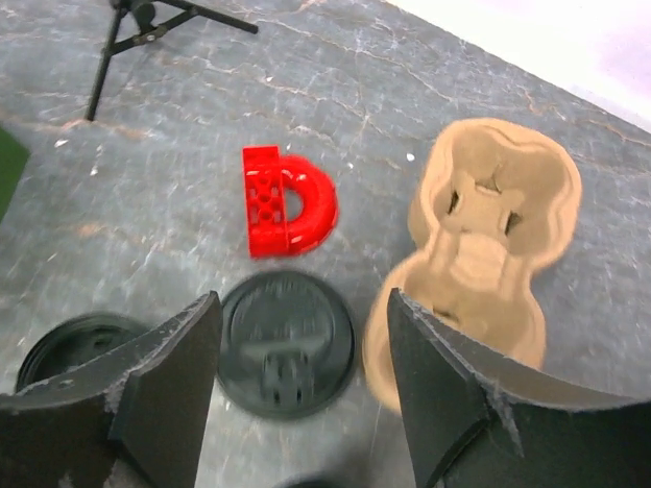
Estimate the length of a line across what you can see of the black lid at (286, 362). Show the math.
Real size ≈ 8.3 cm
Endpoints: (283, 418), (292, 271)
Apparent size = √((292 - 283)² + (418 - 271)²) = 147 px
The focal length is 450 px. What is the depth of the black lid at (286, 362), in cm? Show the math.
Depth = focal length × real size / apparent size = 450 × 8.3 / 147 = 25.4 cm
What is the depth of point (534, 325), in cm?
28.0
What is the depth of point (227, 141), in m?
0.419
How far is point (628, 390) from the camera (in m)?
0.343
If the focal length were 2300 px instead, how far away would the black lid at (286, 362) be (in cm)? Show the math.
Depth = focal length × real size / apparent size = 2300 × 8.3 / 147 = 129.9 cm
